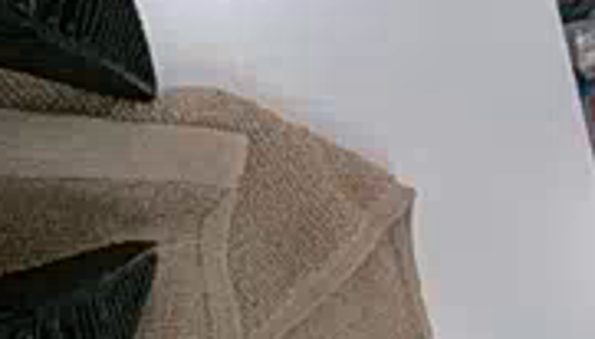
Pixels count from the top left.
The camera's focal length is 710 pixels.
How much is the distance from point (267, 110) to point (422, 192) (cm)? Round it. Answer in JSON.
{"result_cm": 9}
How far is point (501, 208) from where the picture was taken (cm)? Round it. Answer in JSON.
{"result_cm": 34}
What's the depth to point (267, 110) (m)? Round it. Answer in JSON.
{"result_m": 0.25}
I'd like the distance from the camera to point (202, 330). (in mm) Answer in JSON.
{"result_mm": 221}
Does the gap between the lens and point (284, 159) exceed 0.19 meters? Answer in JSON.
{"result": true}
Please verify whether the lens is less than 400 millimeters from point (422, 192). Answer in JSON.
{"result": true}
